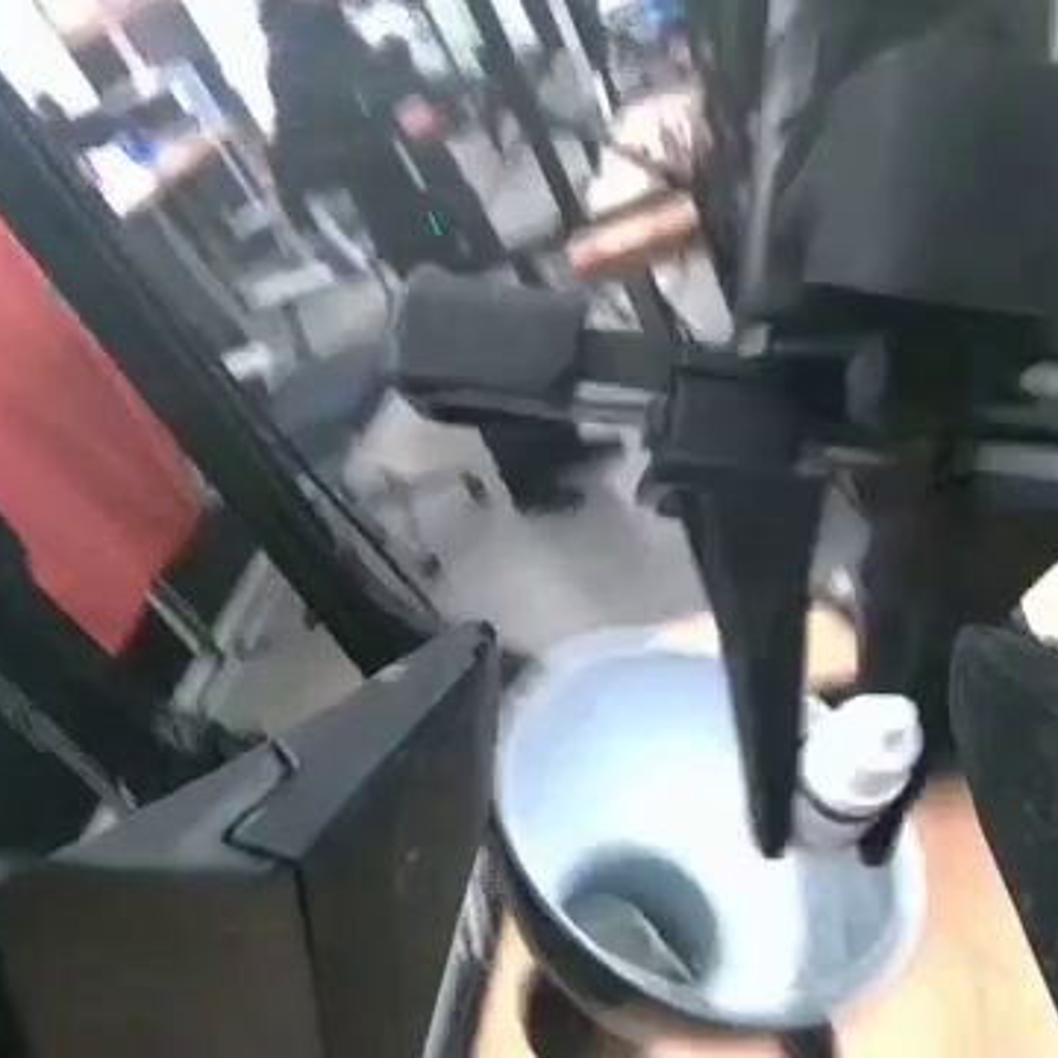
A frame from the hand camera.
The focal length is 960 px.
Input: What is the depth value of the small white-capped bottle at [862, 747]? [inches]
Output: 6.6 inches, roughly.
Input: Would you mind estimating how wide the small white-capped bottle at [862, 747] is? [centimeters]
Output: I'd put it at 2.0 centimeters.
